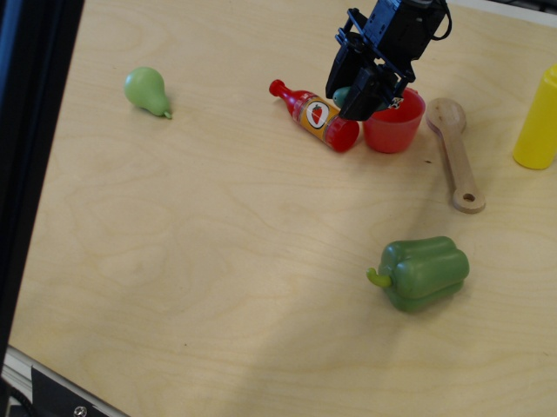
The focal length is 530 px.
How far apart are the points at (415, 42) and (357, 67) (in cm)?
5.7
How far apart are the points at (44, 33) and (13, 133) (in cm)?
2.9
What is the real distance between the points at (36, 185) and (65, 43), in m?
0.044
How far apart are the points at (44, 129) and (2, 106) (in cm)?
1.6
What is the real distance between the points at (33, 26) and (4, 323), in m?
0.098
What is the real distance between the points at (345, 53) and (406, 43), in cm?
5.1
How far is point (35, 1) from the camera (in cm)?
13.8
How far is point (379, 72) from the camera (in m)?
0.417
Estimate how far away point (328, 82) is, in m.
0.464
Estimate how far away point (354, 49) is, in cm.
44.1
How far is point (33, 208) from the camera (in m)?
0.166
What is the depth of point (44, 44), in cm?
14.5
